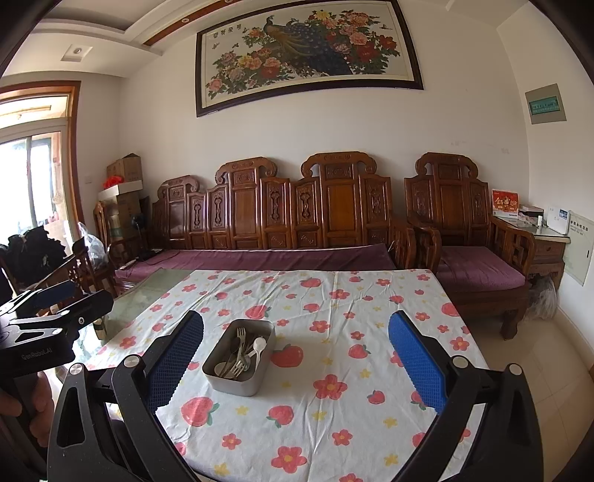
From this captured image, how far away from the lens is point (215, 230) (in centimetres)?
175.1

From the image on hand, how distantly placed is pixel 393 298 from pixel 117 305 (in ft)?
3.633

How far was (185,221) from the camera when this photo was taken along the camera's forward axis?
1820 mm

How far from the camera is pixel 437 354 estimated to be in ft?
0.239

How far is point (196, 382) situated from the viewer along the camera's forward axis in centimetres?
42.7

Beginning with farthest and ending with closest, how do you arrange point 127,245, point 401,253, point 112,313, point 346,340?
1. point 127,245
2. point 401,253
3. point 112,313
4. point 346,340

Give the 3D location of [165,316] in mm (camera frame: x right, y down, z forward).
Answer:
(-462, 233, 691)

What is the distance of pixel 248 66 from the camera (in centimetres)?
134.8

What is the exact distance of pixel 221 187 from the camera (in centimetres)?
169.6

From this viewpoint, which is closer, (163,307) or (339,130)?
(163,307)

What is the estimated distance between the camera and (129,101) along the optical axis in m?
1.672

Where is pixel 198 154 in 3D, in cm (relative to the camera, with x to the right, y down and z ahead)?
(-83.1, -81.4, 170.1)

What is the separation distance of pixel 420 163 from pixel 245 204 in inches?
51.31

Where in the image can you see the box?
[238,379]

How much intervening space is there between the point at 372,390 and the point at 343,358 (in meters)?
0.115

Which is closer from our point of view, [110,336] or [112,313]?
[110,336]

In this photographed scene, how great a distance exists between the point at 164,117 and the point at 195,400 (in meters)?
2.298

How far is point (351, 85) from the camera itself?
1261 millimetres
